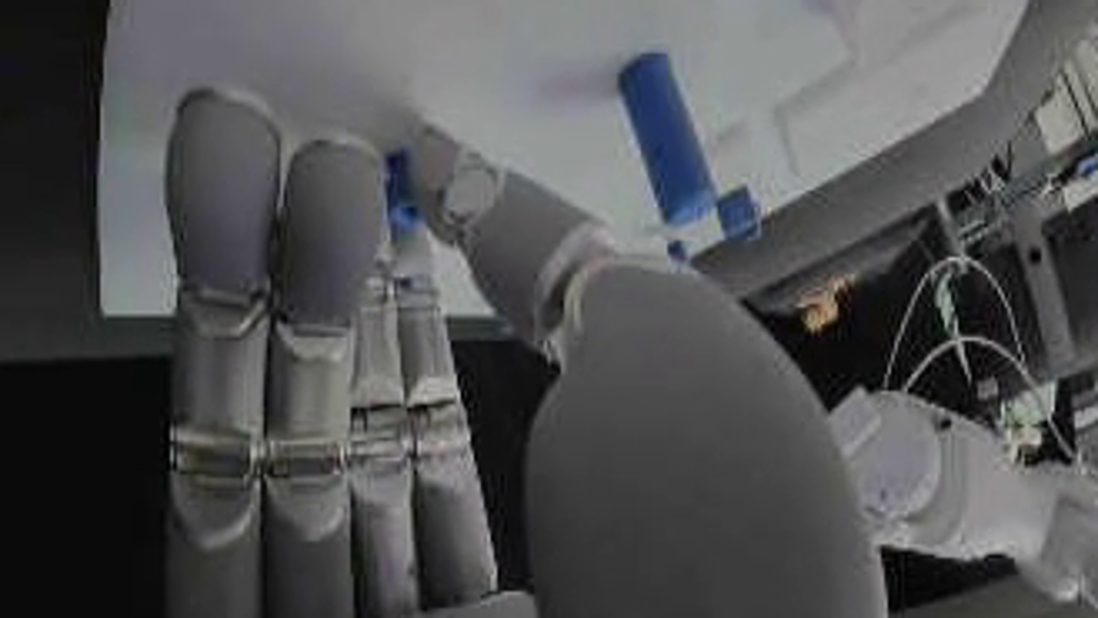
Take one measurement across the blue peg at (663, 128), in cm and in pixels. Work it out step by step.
True size ≈ 4.4 cm
Endpoints: (638, 55), (695, 222)
Apparent size = sqrt((695 - 638)^2 + (222 - 55)^2) = 176 px
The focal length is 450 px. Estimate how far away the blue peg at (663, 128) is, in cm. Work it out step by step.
Distance = focal length * true size / apparent size = 450 * 4.4 / 176 = 11.3 cm
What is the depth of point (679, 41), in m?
0.126
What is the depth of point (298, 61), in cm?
9.8
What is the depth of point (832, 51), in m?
0.138
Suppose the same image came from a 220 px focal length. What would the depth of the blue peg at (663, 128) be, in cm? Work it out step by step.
Distance = focal length * true size / apparent size = 220 * 4.4 / 176 = 5.5 cm
